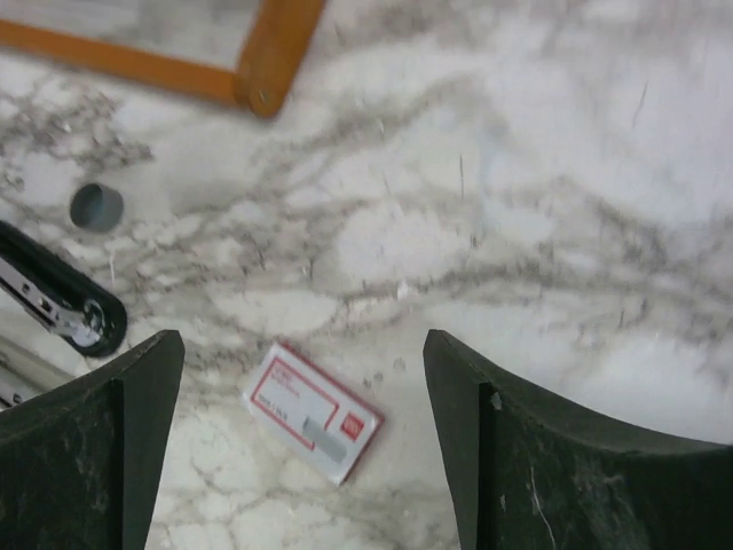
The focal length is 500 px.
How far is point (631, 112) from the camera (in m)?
0.22
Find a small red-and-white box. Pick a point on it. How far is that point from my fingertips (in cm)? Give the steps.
Where the fingertips would meet: at (304, 341), depth ≈ 14.9 cm
Small red-and-white box: at (310, 411), depth ≈ 24.9 cm
Forward = object depth - fingertip depth = 24.9 - 14.9 = 10.0 cm
Right of the fingertips ≈ -0.1 cm
Down from the fingertips ≈ 4.8 cm
Total distance = √(forward² + right² + down²) = √(10.0² + (-0.1)² + 4.8²) = 11.1 cm
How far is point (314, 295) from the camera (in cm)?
26.8
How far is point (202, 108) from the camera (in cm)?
31.7
